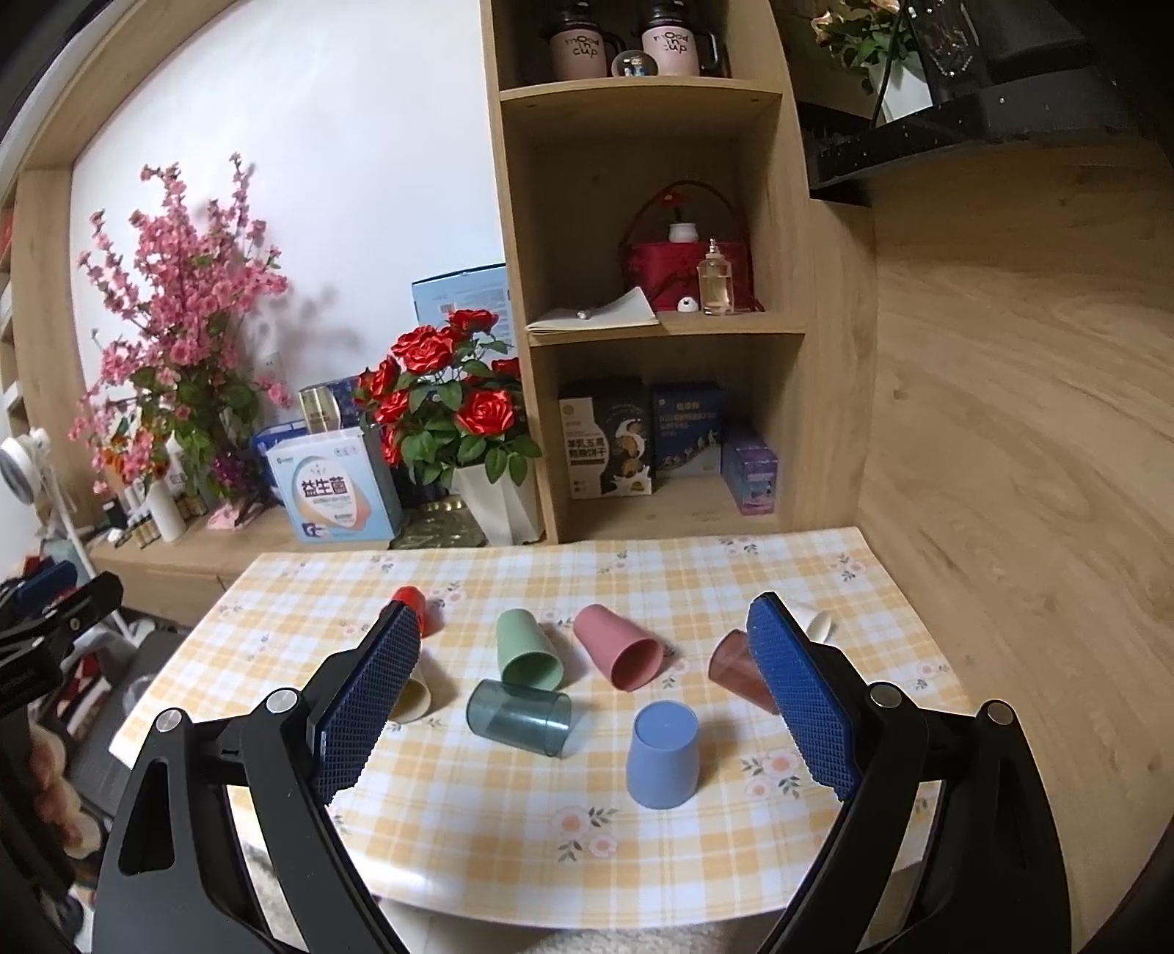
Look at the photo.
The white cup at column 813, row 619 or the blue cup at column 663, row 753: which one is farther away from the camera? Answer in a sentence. In this photo, of the white cup at column 813, row 619 and the blue cup at column 663, row 753, the more distant one is the white cup.
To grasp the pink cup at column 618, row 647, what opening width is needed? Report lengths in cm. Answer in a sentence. The width across the pink cup at column 618, row 647 works out to 6.6 cm.
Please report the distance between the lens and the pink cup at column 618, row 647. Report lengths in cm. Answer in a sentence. In camera coordinates, the pink cup at column 618, row 647 has a depth of 45.8 cm.
